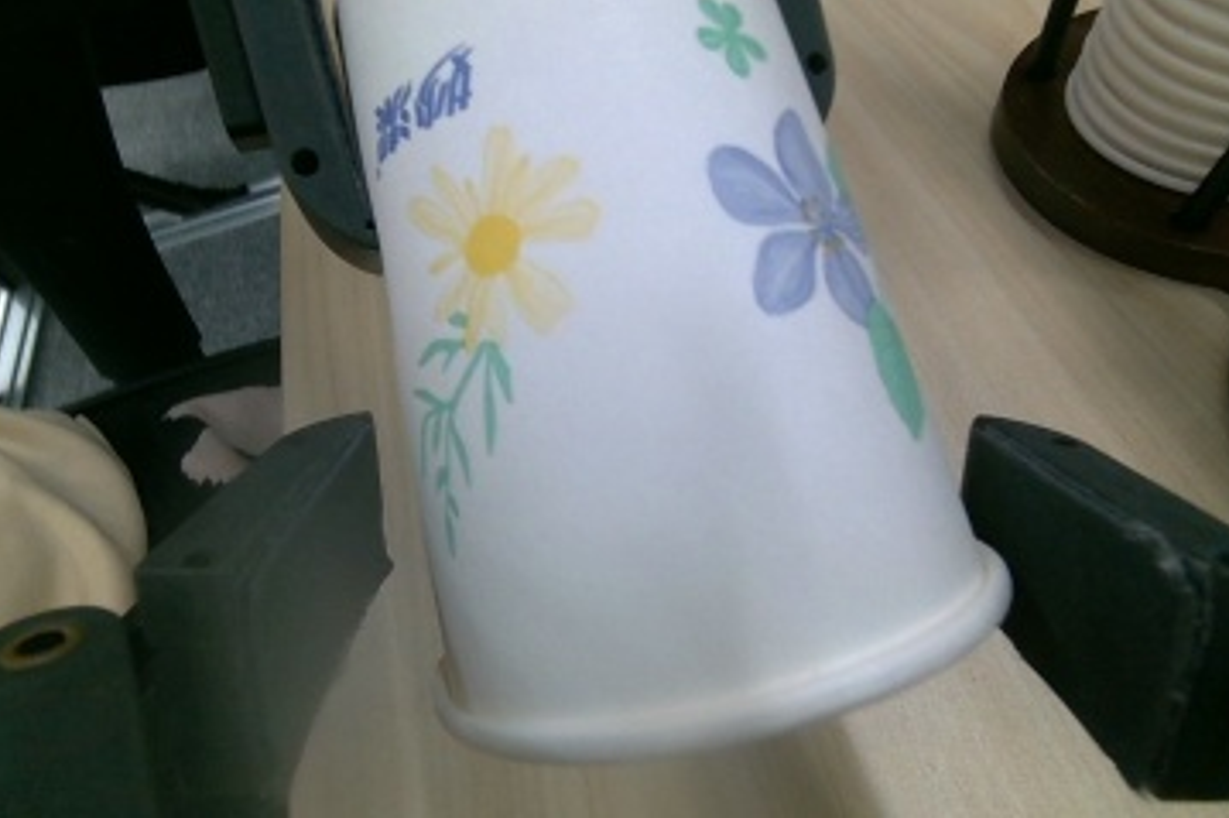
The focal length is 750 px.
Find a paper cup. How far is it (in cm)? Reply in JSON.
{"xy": [710, 566], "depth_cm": 6.0}
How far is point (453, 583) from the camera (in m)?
0.070
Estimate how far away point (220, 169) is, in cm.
145.4
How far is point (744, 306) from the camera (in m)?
0.064
